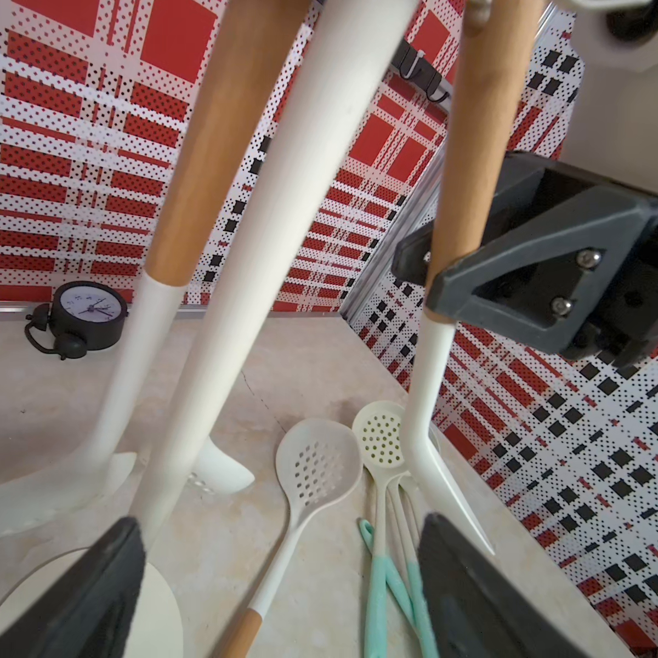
- From the tips of the fingers, how far forward along the approach axis is the wooden handle located at (498, 39)?
A. 4 inches
B. 2 inches
C. 18 inches
D. 9 inches
- B
- Say whether the arm needs to shift left or right to align with the wooden handle located at (498, 39).
A. right
B. left
- A
- Based on the wrist camera, what up or down move of the end effector aligns it with the wooden handle located at (498, 39)?
A. down 4 inches
B. up 4 inches
- B
